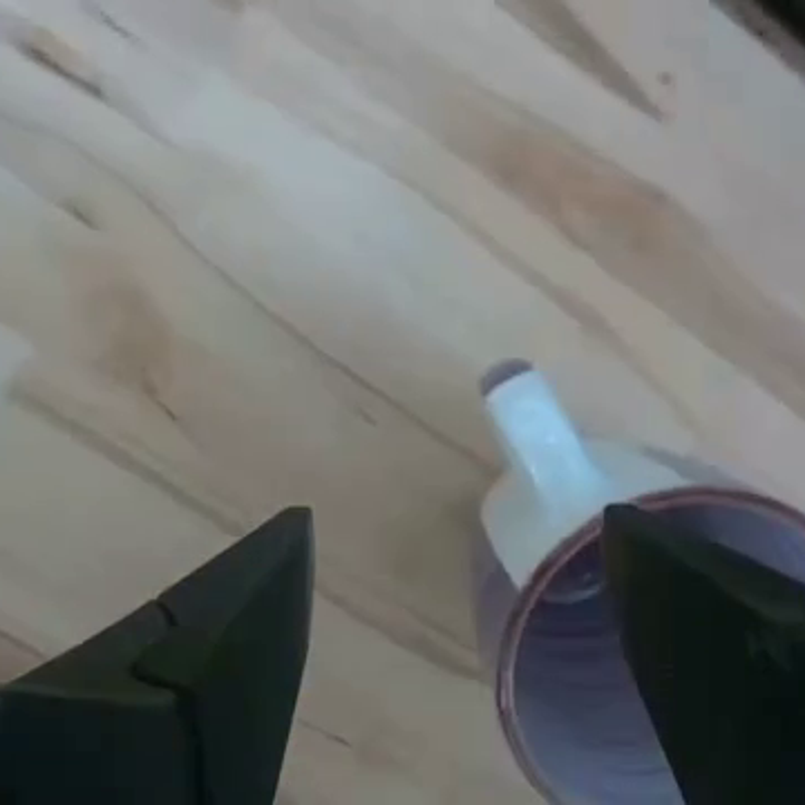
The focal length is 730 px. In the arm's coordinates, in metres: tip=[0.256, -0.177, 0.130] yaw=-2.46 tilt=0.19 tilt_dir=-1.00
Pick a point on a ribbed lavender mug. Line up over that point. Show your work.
Ribbed lavender mug: pixel (578, 768)
Going straight down, the gripper lands at: (411, 389)
Offset right in the picture ≈ 0.035 m
Offset up in the picture ≈ -0.075 m
Picture right, in the arm's axes = (cos(yaw), sin(yaw)) = (cos(-2.46), sin(-2.46)) = (-0.777, -0.630)
Picture up, in the arm's axes = (-sin(yaw), cos(yaw)) = (0.630, -0.777)
Move = offset right · picture right + offset up · picture up = 0.035 · (-0.777, -0.630) + (-0.075) · (0.630, -0.777) = (-0.074, 0.036) m
New position = tip + move = (0.256, -0.177) + (-0.074, 0.036) = (0.182, -0.141) m
Distance to move = √((-0.074)² + 0.036²) = 0.082 m
Lined up before moving (within 0.02 m)? 0.082 ≥ 0.02, so no
